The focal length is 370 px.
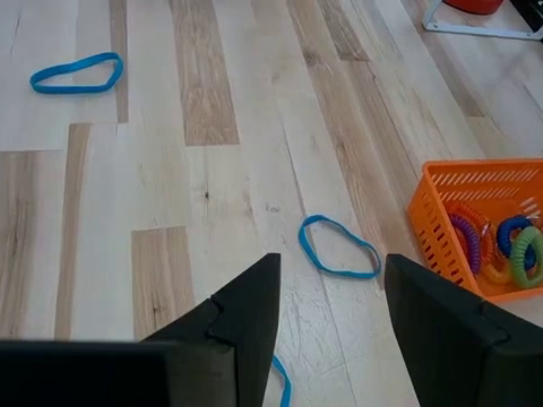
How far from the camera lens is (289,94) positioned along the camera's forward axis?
1.212 ft

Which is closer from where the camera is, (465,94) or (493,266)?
(493,266)

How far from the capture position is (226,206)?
29.4 centimetres

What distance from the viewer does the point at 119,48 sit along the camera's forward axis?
1.173 ft

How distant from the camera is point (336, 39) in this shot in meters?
0.431

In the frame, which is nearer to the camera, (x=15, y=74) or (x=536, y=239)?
(x=536, y=239)

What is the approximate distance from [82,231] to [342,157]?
0.220m

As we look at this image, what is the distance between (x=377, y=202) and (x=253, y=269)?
25.0 centimetres

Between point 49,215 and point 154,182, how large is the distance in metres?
0.073

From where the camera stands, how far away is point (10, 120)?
0.975 feet

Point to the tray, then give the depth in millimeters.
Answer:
[519,231], 314 millimeters

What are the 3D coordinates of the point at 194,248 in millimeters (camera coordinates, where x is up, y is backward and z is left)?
(-32, -272, 56)

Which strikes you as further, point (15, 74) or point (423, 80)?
point (423, 80)

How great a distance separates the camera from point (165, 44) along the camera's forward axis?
0.372m

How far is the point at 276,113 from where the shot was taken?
353mm

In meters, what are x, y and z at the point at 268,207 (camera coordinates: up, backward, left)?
(-0.003, -0.300, 0.002)

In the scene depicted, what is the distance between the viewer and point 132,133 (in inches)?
12.26

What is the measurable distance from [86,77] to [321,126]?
21.4 centimetres
